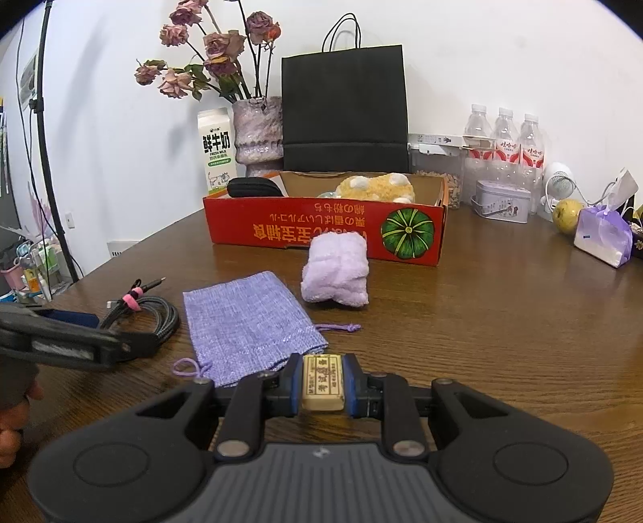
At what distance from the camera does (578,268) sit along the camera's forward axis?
0.304m

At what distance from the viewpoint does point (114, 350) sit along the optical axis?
0.143 meters

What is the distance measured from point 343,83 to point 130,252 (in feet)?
1.628

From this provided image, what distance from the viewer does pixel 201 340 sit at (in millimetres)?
213

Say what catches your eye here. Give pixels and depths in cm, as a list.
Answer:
- red cardboard box [295,219]: 35.3 cm

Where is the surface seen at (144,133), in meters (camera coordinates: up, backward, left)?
(0.521, -0.763, 0.593)

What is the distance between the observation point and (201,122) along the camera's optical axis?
21.06 inches

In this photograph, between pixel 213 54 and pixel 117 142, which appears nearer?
pixel 213 54

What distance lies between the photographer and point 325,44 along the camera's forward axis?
510 millimetres

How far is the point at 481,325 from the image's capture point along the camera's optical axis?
0.740 ft

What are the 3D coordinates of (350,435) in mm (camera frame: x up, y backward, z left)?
(-79, -150, -15)

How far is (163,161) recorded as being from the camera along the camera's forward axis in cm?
79.8

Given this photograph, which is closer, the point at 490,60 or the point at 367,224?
the point at 367,224

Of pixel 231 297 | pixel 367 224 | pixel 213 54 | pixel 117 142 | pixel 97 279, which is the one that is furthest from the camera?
pixel 117 142

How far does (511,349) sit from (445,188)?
9.97 inches

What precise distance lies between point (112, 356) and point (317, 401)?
12.7 centimetres

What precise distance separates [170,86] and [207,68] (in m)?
0.083

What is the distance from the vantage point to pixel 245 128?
0.551 meters
